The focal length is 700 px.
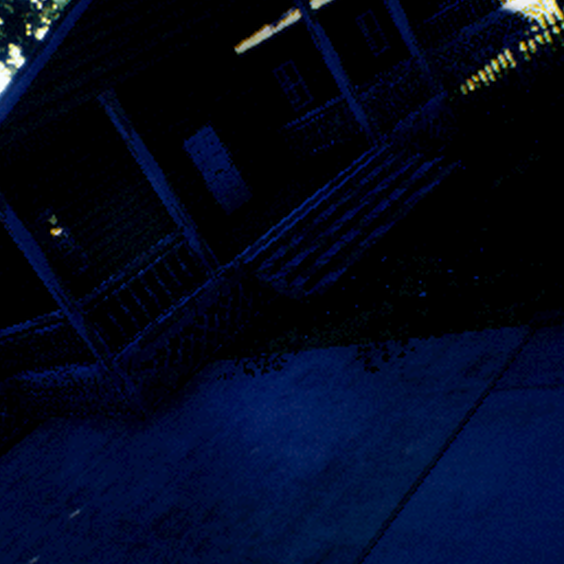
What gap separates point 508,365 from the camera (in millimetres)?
6557

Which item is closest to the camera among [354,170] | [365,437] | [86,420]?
[365,437]

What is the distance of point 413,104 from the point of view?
16.7 metres

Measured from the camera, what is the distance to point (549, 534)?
444cm

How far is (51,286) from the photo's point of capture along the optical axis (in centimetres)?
981

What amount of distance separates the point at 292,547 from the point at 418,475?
1.17 meters

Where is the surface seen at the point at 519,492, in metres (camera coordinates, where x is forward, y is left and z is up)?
(4.94, -1.57, -1.44)

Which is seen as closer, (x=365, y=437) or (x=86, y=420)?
(x=365, y=437)

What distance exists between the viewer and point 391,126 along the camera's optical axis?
16421mm

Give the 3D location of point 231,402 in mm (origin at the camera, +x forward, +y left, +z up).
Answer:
(9264, 721, -1624)

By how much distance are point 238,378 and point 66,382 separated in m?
3.73

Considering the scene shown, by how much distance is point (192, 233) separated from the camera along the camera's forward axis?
452 inches

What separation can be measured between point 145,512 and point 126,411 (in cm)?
346

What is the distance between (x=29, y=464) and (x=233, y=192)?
367 inches

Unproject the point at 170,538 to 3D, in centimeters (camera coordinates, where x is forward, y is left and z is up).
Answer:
(683, 115, -258)

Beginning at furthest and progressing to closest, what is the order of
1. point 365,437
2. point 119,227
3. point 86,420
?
point 119,227, point 86,420, point 365,437

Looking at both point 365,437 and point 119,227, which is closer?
point 365,437

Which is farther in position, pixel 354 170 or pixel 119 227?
pixel 119 227

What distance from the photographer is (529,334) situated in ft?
22.5

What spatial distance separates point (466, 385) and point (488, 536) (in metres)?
2.09

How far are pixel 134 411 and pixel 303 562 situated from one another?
5.54 m

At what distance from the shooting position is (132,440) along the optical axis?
9965mm

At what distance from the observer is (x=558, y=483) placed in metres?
4.82
